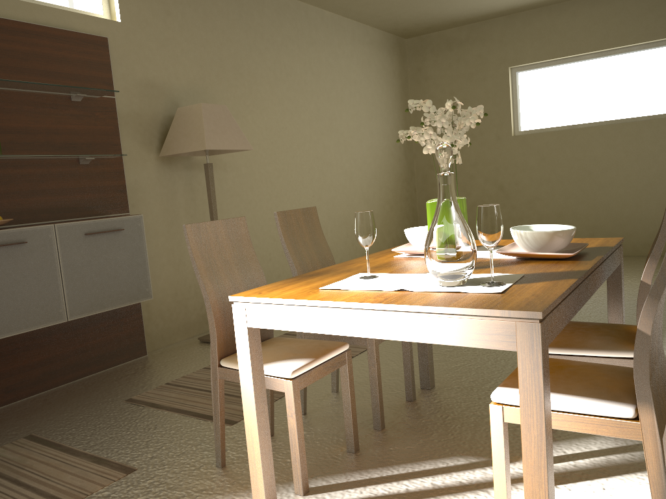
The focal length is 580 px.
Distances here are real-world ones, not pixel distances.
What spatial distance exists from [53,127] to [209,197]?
3.84 feet

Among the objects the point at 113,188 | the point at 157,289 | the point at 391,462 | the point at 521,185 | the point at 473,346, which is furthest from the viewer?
the point at 521,185

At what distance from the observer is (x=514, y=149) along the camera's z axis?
7249mm

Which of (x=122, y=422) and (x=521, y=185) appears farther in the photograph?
(x=521, y=185)

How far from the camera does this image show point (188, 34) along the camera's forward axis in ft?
15.2

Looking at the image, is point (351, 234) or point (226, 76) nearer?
point (226, 76)

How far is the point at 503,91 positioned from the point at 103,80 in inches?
198

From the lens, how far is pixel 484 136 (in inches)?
293

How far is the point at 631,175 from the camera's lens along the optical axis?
6.57 meters

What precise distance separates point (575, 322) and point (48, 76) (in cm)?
334

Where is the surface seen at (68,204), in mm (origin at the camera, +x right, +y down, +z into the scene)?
(-1702, -287, 3712)

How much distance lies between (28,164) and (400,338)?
290 cm

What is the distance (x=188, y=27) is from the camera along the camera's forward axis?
182 inches

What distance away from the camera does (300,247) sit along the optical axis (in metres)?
2.85

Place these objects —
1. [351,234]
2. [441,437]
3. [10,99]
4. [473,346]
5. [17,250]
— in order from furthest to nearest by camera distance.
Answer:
[351,234], [10,99], [17,250], [441,437], [473,346]

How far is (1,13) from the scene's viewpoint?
3.42m

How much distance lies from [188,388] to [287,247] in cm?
122

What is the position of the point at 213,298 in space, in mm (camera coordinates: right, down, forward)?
(-475, 196, 2297)

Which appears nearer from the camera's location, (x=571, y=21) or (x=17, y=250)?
(x=17, y=250)

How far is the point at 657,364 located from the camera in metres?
1.63

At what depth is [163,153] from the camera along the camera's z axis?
4267 mm

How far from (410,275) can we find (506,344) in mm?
615

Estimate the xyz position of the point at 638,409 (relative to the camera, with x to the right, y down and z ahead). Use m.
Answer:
(0.80, 0.42, 1.51)
